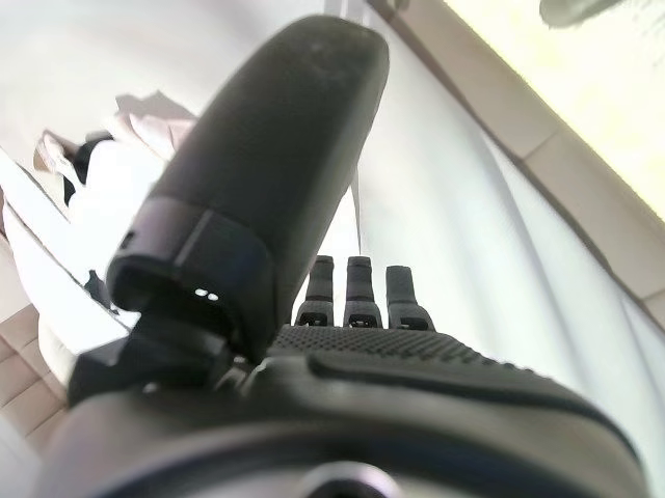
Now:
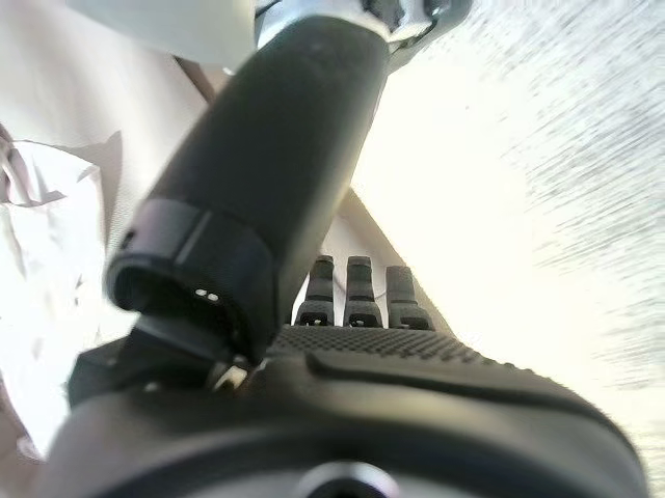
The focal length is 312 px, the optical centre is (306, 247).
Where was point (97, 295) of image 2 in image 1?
hidden
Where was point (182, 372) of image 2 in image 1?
on the gripper
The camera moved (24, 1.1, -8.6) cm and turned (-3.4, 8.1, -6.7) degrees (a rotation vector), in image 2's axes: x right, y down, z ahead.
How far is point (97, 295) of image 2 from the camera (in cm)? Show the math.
In image 1: hidden, so can't triangulate
Depth ≈ 46.6 cm
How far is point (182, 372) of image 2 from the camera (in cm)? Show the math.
In image 1: it moves with the camera, so can't triangulate
Depth ≈ 4.7 cm
